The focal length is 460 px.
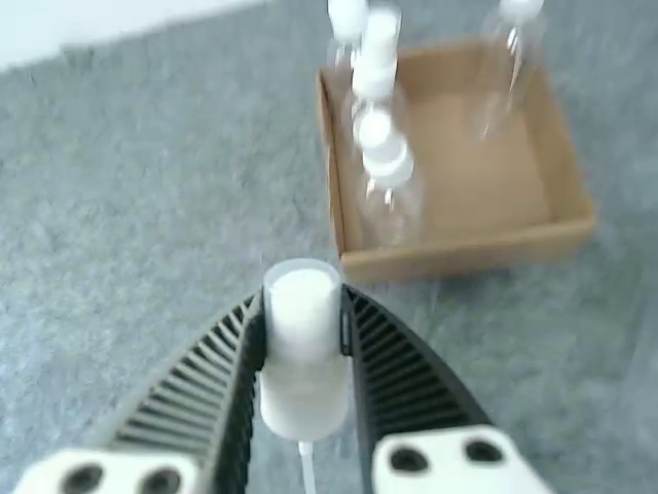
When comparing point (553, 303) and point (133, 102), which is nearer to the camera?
point (553, 303)

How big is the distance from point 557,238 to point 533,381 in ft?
0.307

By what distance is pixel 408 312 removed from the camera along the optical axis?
332mm

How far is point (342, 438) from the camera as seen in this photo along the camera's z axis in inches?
11.78

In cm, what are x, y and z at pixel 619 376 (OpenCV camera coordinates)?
(18.5, 8.0, 29.3)

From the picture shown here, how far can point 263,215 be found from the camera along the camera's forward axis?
391mm

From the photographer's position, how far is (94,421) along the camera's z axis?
13.00 inches

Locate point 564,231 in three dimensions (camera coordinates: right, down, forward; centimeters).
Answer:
(15.1, -1.1, 29.5)

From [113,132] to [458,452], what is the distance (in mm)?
480

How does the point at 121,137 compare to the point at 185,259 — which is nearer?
the point at 185,259

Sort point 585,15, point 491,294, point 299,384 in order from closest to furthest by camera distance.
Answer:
point 299,384 < point 491,294 < point 585,15

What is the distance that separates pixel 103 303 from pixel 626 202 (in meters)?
0.413

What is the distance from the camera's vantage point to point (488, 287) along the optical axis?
33.1 centimetres

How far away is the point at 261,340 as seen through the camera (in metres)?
0.126

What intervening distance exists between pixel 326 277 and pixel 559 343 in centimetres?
24.2

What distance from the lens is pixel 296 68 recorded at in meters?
0.468

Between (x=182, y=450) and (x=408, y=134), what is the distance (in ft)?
1.194

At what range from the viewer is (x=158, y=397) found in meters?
0.092

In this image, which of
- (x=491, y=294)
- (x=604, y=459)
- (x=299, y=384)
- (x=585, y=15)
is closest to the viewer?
(x=299, y=384)

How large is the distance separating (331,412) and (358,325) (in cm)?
3.8

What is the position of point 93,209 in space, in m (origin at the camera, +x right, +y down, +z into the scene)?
(-0.212, -0.036, 0.423)

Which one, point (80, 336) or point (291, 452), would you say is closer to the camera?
point (291, 452)

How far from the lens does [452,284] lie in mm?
337
